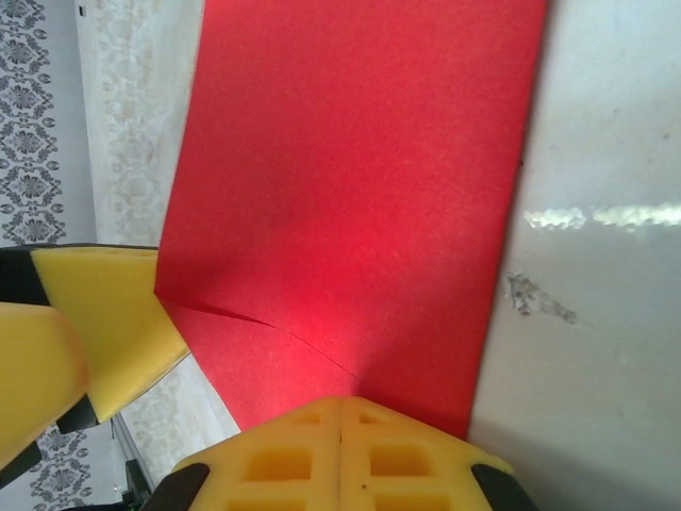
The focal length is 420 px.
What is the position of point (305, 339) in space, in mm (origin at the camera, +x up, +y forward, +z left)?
(-21, 110, 9)

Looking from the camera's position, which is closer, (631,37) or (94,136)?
(631,37)

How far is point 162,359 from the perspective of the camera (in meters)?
0.123

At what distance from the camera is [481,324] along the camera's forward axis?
0.071 metres

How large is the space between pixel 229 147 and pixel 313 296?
2.32 inches

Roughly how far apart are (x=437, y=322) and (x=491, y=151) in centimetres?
3.1

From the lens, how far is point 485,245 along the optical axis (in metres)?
0.069

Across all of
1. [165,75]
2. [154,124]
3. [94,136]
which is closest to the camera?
[165,75]

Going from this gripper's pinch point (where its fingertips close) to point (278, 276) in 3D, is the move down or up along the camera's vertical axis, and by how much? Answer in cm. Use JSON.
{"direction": "up", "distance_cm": 3.1}

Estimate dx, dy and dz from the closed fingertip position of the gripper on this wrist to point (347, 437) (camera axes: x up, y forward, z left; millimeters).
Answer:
(5, -22, 0)

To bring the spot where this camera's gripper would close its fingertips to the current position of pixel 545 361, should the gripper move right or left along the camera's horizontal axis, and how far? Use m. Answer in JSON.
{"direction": "right", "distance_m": 0.030}

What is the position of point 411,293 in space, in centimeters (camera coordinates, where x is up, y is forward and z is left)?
(-0.6, 8.2, -1.4)

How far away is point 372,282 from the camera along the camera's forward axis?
8.9 centimetres

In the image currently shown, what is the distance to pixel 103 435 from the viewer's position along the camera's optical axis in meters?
0.599

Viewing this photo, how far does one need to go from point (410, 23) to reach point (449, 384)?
0.067 meters

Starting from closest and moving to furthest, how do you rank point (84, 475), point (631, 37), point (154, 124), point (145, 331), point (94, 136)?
point (631, 37) < point (145, 331) < point (154, 124) < point (94, 136) < point (84, 475)

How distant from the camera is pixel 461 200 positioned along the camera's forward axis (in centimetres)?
7.1

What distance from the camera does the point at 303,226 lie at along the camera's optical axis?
10.7 centimetres

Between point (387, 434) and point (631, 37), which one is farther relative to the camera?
point (387, 434)

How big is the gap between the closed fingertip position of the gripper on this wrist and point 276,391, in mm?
35

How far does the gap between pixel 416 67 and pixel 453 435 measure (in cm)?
6.8

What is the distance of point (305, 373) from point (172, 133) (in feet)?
0.517

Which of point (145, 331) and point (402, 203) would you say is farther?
point (145, 331)

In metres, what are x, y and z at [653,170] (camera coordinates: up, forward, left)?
(0.011, 0.050, -0.037)

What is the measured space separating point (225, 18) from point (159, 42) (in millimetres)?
117

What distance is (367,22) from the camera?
0.276 feet

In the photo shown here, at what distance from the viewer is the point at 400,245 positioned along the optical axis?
83 mm
